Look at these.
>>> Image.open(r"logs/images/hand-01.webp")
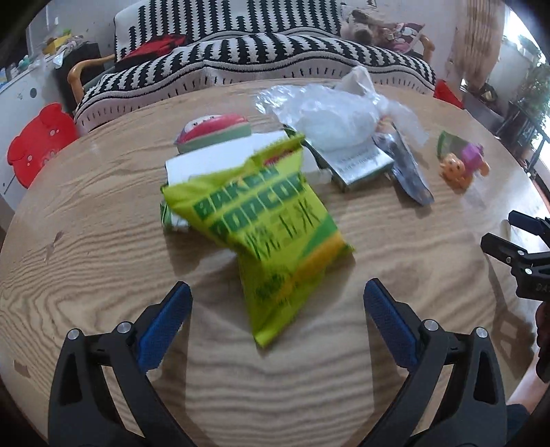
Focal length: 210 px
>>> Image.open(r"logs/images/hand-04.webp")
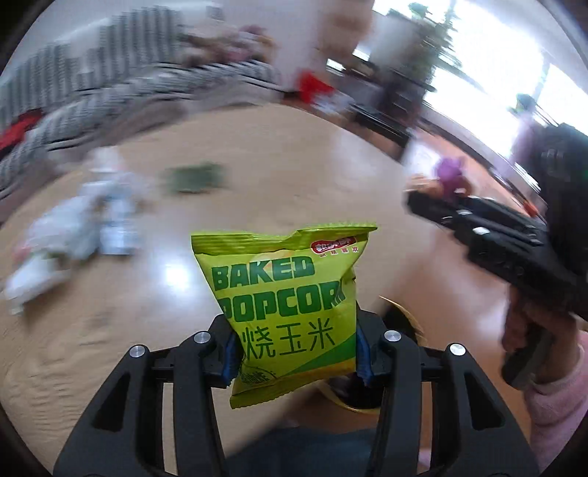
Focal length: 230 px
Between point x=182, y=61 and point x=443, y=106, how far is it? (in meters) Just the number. 3.348
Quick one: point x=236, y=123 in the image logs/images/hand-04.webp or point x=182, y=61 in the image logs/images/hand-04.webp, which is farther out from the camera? point x=182, y=61 in the image logs/images/hand-04.webp
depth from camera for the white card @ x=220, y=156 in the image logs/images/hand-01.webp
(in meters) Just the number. 0.124
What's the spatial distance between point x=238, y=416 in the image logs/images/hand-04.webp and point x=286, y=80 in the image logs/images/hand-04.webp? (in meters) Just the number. 2.352
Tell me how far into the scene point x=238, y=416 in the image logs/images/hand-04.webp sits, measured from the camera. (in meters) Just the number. 0.137
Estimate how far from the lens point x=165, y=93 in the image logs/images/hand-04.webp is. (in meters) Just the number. 0.608
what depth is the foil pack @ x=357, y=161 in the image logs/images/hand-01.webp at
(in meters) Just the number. 0.158
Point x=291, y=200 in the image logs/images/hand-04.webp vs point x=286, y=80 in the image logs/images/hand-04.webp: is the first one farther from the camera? no
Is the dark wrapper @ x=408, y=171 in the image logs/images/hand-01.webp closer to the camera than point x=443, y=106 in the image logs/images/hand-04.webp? yes
